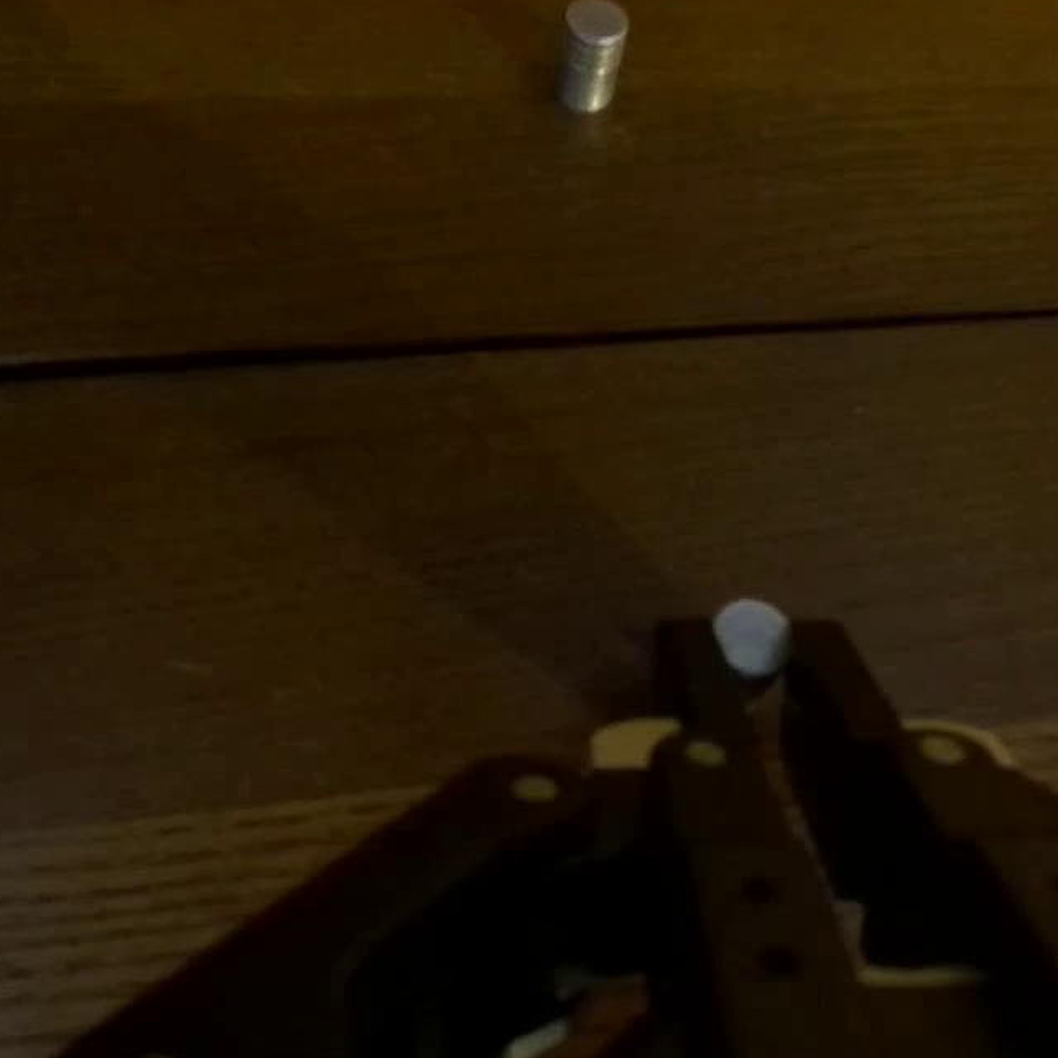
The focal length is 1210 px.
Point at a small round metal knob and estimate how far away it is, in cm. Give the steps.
Pixel: (752, 631)
Opposite edges: (736, 599), (774, 674)
Span in pixels = sqrt((774 - 736)^2 + (674 - 599)^2) = 84 px
True span ≈ 1.2 cm
Distance from the camera = focal length * true span / span in pixels = 1210 * 1.2 / 84 = 17.3 cm
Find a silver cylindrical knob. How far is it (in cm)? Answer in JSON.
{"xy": [596, 60], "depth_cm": 21.6}
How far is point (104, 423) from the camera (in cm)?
18.4
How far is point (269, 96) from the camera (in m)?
0.217
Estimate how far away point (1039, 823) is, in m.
0.113
